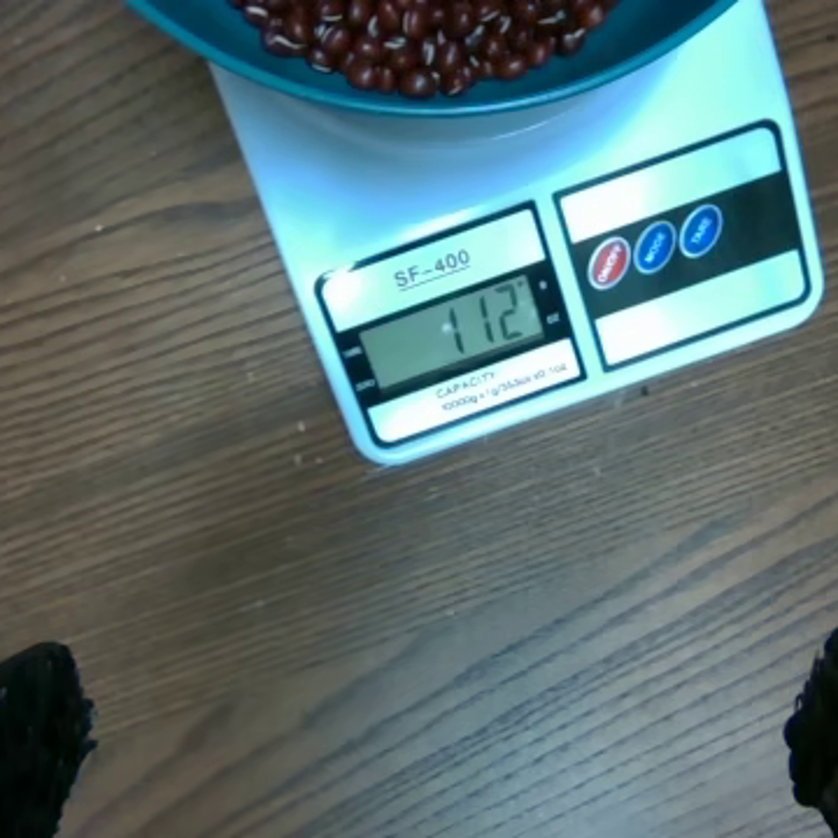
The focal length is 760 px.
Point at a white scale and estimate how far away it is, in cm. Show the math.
Position in the image: (543, 252)
Edges: (287, 271), (795, 136)
Size in pixels = sqrt((795 - 287)^2 + (271 - 136)^2) = 526 px
Actual size ≈ 15.3 cm
Depth = focal length * actual size / size in pixels = 760 * 15.3 / 526 = 22.1 cm
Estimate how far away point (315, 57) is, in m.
0.181
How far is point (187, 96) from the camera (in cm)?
23.0
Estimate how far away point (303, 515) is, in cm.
25.2
